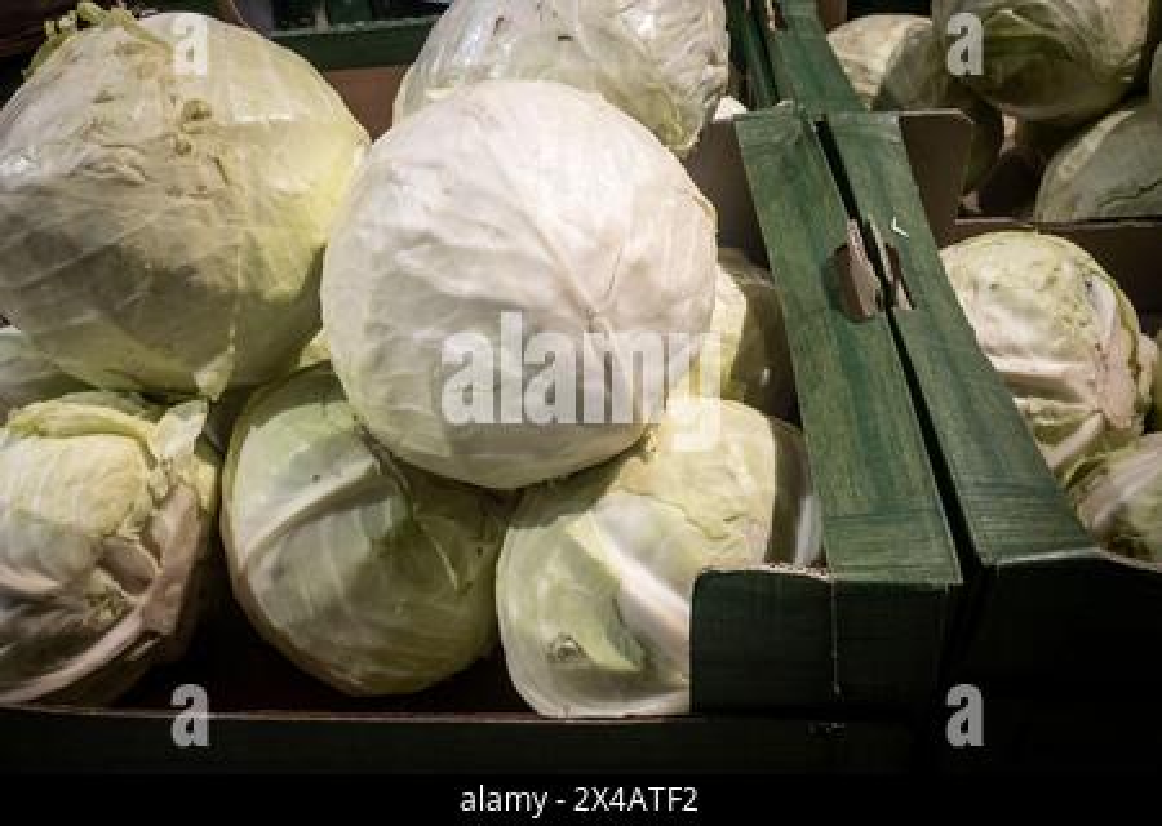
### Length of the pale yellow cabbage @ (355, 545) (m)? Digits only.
0.177

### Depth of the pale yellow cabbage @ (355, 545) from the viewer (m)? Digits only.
0.844

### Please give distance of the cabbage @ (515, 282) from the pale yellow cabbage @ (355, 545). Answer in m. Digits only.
0.183

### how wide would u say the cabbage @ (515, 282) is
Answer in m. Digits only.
0.193

